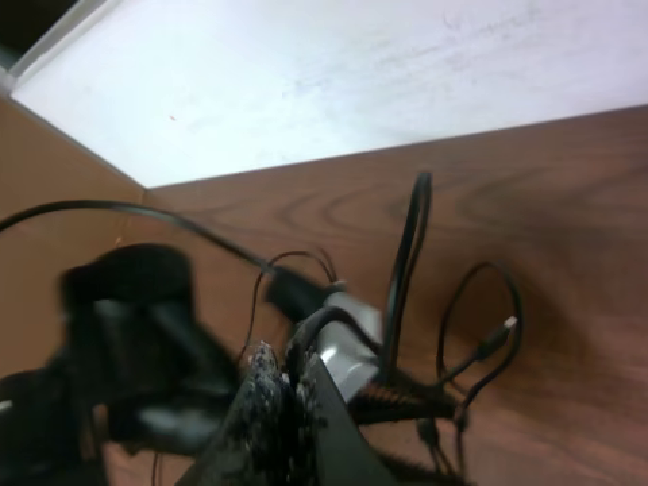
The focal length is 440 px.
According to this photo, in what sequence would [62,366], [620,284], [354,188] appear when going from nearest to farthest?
1. [62,366]
2. [620,284]
3. [354,188]

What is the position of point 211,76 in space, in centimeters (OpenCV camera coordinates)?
(-15.7, -23.1, 59.1)

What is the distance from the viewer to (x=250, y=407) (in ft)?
0.238

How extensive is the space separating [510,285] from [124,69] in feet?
1.945

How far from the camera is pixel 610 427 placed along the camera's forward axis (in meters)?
0.358

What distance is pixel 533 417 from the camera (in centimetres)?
38.8

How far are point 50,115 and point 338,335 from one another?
891 mm

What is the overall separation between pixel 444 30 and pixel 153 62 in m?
0.391

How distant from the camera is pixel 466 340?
450 millimetres

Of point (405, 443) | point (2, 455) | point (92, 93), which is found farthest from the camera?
point (92, 93)

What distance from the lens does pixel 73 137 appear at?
0.888 m

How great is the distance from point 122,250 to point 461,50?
1.287 ft

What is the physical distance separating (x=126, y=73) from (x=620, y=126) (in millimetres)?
630

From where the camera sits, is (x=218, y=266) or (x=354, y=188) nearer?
(x=354, y=188)

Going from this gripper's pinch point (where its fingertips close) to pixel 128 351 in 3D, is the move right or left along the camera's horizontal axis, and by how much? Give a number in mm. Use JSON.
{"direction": "left", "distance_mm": 90}

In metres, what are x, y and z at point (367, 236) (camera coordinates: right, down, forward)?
(0.055, -0.008, 0.583)

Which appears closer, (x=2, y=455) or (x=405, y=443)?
(x=2, y=455)

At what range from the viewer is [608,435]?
35.7 centimetres

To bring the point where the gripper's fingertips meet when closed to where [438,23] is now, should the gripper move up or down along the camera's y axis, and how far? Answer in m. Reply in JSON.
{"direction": "up", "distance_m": 0.250}

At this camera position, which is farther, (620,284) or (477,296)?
(477,296)

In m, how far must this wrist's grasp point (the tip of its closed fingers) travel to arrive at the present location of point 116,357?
0.157

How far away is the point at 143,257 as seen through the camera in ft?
0.778

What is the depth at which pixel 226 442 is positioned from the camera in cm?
6.2

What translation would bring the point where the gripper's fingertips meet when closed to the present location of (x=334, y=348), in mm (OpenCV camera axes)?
(14, 12, 100)

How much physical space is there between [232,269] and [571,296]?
1.551ft

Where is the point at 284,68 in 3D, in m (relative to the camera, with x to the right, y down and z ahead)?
(-0.051, -0.220, 0.545)

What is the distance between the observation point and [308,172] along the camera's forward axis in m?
0.717
